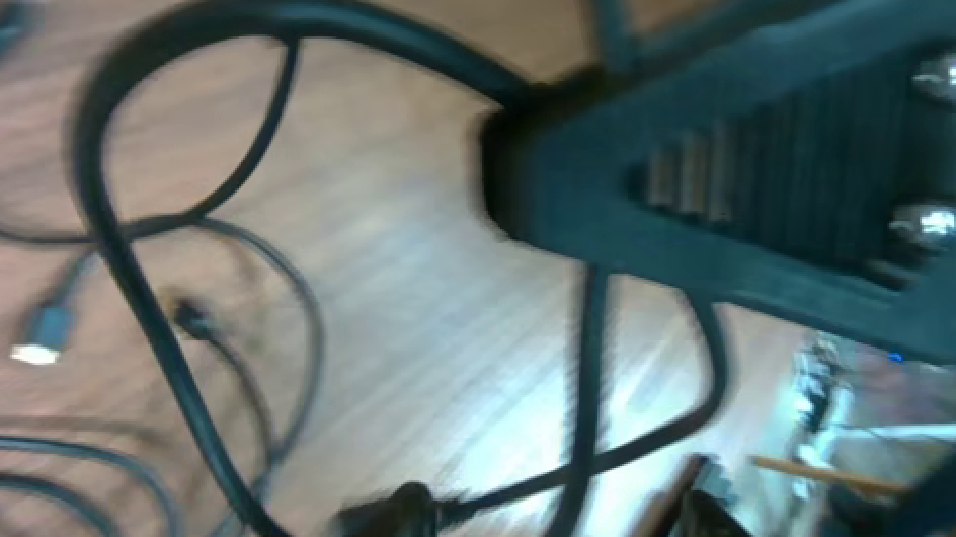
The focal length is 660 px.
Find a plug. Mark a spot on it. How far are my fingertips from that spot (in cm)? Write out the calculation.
Where the fingertips would meet: at (557, 517), depth: about 9.5 cm
Plug: at (47, 325), depth: about 30.4 cm
Ahead = object depth - fingertip depth = 30.4 - 9.5 = 20.9 cm
Right of the fingertips: about -24.1 cm
Down from the fingertips: about -1.5 cm
Total distance = sqrt(ahead^2 + right^2 + down^2) = sqrt(20.9^2 + (-24.1)^2 + (-1.5)^2) = 31.9 cm
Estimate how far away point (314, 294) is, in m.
0.402
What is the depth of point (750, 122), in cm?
8.8
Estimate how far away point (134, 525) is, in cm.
31.9
